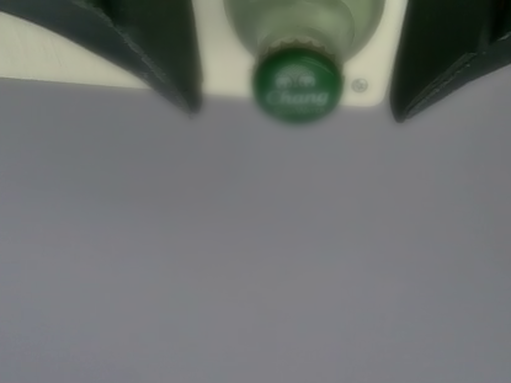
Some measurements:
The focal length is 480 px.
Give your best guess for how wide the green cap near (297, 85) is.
2.6 cm
